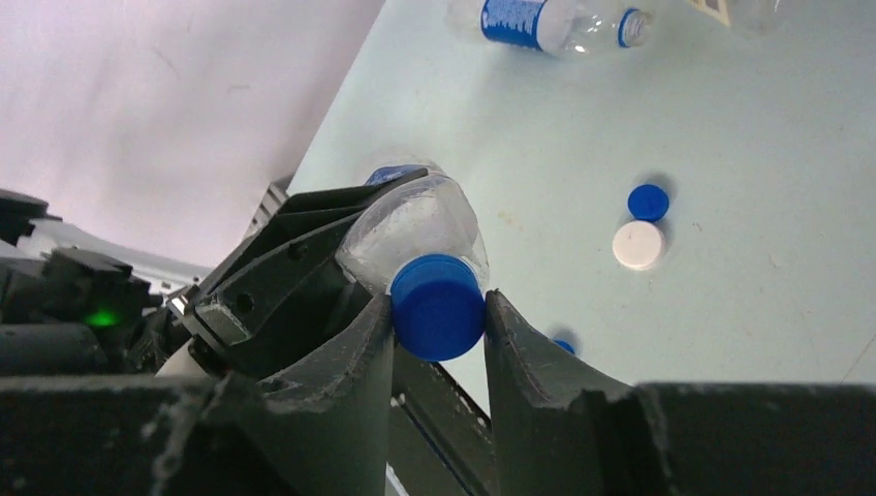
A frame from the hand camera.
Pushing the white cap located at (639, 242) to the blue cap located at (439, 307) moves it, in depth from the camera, closer
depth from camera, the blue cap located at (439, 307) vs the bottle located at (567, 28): closer
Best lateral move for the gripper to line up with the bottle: right.
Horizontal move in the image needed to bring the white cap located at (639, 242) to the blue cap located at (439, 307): left.
